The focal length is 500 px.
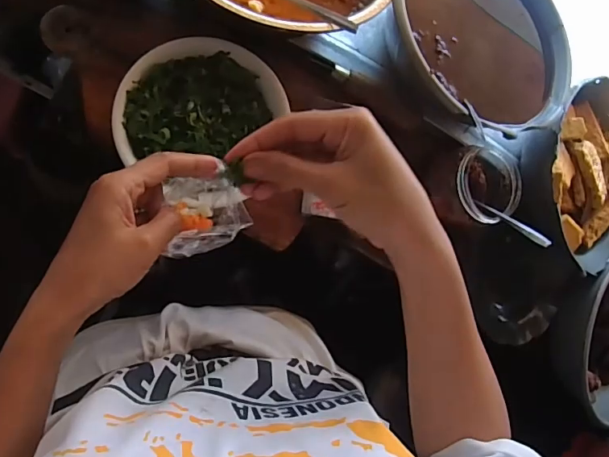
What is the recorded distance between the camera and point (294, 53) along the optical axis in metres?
0.51

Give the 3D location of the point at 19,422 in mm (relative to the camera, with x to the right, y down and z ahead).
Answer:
(-171, 118, 249)

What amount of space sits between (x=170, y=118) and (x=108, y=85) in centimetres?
9.6

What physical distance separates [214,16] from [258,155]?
282 millimetres

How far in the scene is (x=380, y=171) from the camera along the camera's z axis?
0.969 ft

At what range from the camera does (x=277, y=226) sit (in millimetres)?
496

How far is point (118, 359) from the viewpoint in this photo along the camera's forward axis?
37.8 centimetres

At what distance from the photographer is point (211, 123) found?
44.6 cm

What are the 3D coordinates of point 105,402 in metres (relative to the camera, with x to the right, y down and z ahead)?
(-0.108, 0.097, 0.247)

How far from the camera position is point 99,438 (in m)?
0.21

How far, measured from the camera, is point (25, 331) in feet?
0.87

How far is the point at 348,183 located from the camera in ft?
0.97

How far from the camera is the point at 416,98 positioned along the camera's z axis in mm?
528

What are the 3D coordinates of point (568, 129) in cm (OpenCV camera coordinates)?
(32.8, -12.4, 53.8)
